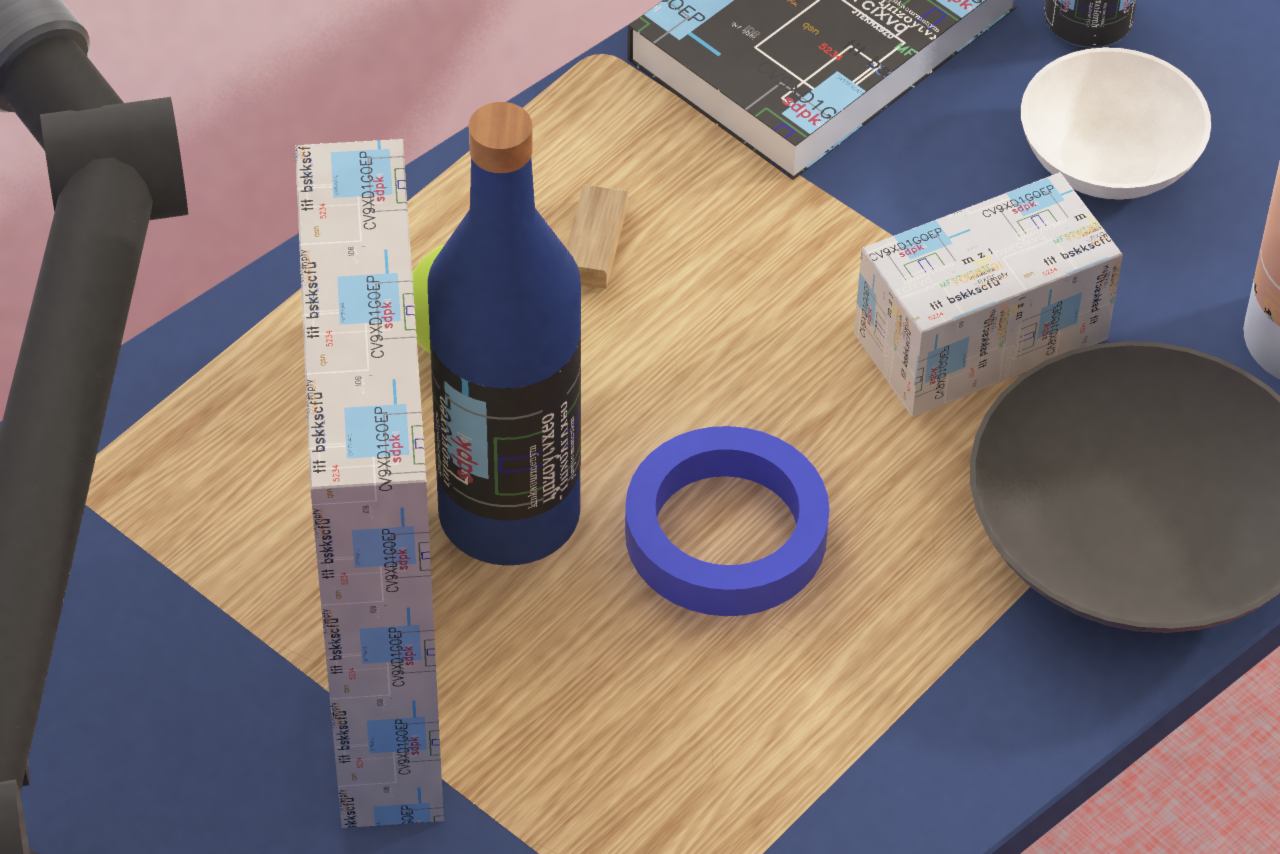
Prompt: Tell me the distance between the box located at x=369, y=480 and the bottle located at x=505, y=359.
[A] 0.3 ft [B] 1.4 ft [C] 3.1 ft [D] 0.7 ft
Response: D

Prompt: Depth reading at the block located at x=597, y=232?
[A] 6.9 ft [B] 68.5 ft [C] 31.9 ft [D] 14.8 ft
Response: A

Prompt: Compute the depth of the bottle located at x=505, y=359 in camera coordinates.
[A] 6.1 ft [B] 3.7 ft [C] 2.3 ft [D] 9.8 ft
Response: A

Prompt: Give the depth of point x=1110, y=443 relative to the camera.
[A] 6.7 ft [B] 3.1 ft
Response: A

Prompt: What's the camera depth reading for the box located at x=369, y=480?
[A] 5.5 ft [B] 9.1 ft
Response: A

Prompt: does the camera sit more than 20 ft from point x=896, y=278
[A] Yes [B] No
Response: B

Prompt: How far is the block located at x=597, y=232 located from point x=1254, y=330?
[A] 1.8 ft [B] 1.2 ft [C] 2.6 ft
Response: B

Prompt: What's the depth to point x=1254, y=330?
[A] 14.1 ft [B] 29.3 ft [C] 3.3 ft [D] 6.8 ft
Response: D

